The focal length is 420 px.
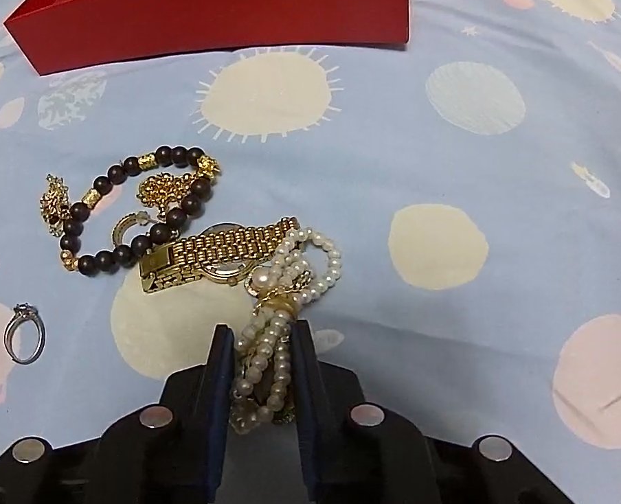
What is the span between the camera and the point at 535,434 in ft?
0.35

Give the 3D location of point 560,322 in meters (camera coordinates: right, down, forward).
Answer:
(0.084, 0.024, 0.121)

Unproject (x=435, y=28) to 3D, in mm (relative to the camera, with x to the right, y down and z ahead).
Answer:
(69, -116, 194)

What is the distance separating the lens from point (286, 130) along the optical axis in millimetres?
171

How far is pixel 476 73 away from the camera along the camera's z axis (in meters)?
0.18

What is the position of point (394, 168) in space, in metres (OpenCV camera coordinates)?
(0.032, -0.031, 0.157)

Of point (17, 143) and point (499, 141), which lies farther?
point (17, 143)

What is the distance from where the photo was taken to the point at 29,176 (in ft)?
0.59

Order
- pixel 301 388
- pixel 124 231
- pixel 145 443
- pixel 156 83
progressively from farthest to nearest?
pixel 156 83
pixel 124 231
pixel 301 388
pixel 145 443

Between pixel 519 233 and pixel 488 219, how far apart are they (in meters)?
0.01

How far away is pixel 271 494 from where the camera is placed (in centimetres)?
10.8

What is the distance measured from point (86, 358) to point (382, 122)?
148 millimetres

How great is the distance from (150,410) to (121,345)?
0.227ft

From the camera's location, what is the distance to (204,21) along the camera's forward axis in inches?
7.30

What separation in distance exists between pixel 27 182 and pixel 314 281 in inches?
6.13

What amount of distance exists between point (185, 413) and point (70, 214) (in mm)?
125

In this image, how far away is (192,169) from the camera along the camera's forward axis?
0.555 feet

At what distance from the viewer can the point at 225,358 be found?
10.2 cm

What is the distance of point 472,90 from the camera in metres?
0.17

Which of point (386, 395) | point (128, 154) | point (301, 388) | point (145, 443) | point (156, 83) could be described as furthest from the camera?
point (156, 83)

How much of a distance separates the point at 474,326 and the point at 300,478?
7.0cm

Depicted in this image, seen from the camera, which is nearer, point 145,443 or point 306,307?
point 145,443

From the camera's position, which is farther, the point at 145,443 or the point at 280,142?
the point at 280,142
